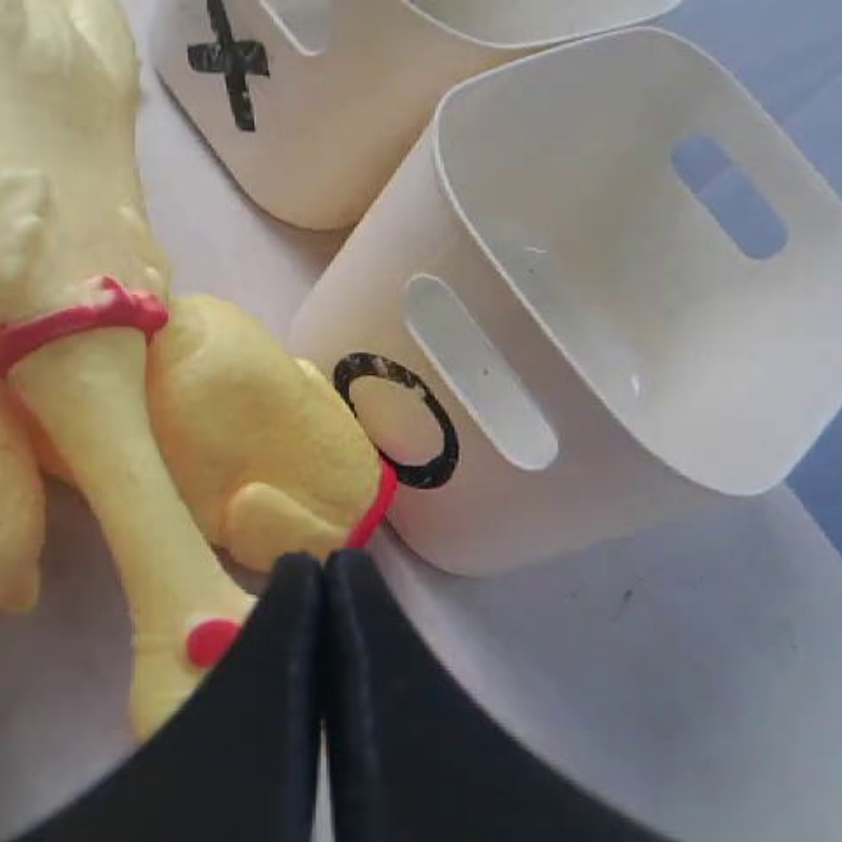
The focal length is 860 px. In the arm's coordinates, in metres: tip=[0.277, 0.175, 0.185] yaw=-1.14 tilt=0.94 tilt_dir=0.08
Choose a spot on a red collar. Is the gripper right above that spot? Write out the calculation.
Red collar: at (128, 307)
Going straight down, the gripper lands at: (43, 759)
Error right in the image ≈ -0.014 m (measured parallel to the ground, though from here the point appears right of the landing spot)
Error up in the image ≈ 0.109 m
Image right, in the arm's axes = (cos(yaw), sin(yaw)) = (cos(-1.14), sin(-1.14)) = (0.418, -0.909)
Image up, in the arm's axes = (-sin(yaw), cos(yaw)) = (0.909, 0.418)
Move = error right * image right + error up * image up = -0.014 * (0.418, -0.909) + 0.109 * (0.909, 0.418) = (0.093, 0.058) m
New position = tip + move = (0.277, 0.175) + (0.093, 0.058) = (0.370, 0.233) m
Distance to move = sqrt(0.093^2 + 0.058^2) = 0.110 m
Lined up (within 0.02 m)? 0.110 >= 0.02, so no
